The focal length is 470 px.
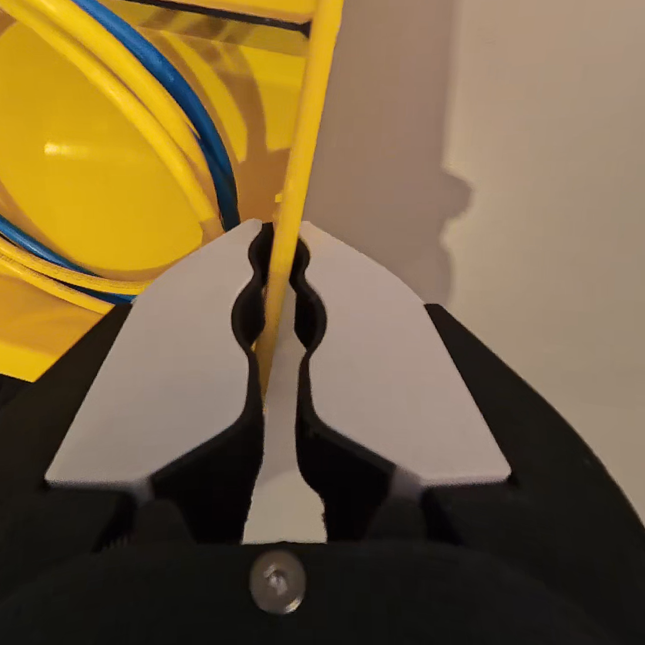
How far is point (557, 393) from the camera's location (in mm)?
228

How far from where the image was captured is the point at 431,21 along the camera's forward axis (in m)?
0.167

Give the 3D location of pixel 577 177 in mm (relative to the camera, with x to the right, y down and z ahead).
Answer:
(99, -59, 187)

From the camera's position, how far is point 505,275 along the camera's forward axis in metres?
0.207

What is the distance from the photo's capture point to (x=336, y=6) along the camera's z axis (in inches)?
3.53

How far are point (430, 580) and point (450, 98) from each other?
0.568ft

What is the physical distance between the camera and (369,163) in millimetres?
192

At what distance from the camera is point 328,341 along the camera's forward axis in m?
0.088

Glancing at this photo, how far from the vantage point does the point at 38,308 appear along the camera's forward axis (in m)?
0.216

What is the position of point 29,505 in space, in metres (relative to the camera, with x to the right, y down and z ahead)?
(-0.038, 0.023, 0.063)

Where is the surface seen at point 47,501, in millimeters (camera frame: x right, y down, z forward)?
(-36, 22, 63)

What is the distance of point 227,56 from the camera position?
0.174 meters

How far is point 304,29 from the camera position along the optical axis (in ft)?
0.516
